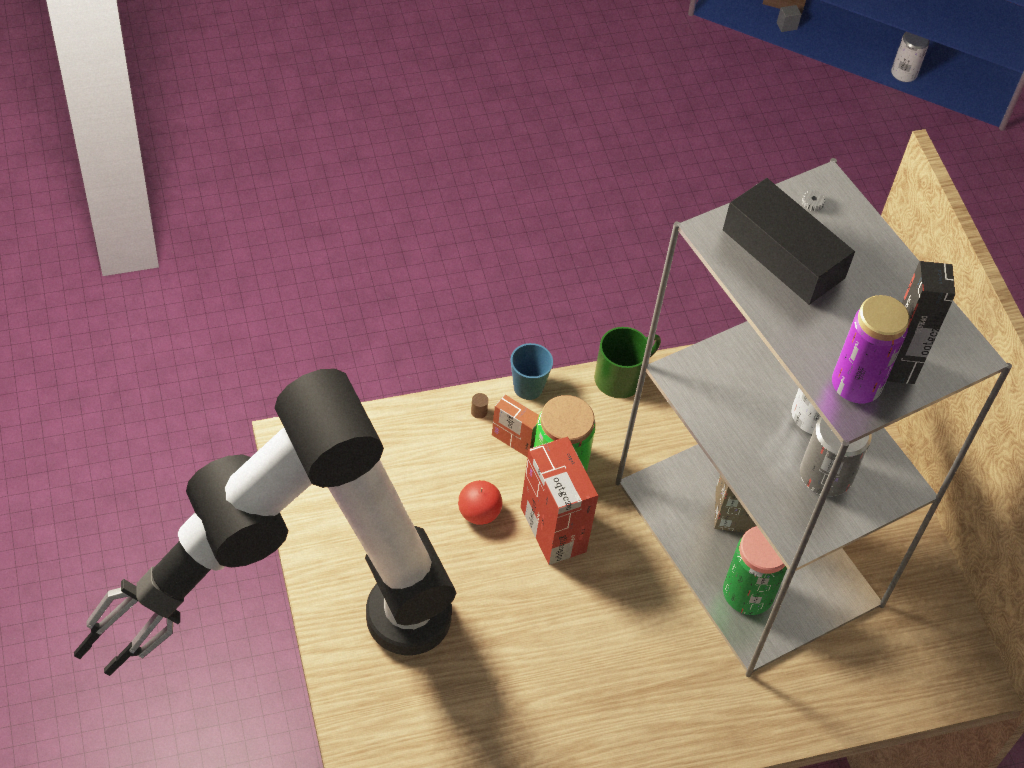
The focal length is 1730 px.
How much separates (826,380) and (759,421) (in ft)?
1.129

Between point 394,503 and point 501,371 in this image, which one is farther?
point 501,371

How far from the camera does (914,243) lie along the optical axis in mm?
2629

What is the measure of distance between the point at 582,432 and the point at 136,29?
2162mm

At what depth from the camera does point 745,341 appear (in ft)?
8.156

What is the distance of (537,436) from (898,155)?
189.6 centimetres

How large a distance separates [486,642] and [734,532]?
1.401 ft

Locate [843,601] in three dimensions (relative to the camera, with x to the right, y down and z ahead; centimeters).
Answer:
(49.9, 32.8, 261.1)

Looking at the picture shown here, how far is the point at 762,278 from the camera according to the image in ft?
7.062

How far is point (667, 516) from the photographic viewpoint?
2675 mm

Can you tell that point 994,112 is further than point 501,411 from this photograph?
Yes

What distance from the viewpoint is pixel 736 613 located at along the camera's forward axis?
8.489ft

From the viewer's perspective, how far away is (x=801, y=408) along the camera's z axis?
2.373 meters

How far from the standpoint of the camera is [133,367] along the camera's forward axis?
3.689 meters

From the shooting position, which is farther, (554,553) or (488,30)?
(488,30)

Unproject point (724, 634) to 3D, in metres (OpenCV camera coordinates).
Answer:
(0.315, 0.371, 2.566)

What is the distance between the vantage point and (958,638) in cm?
259.9
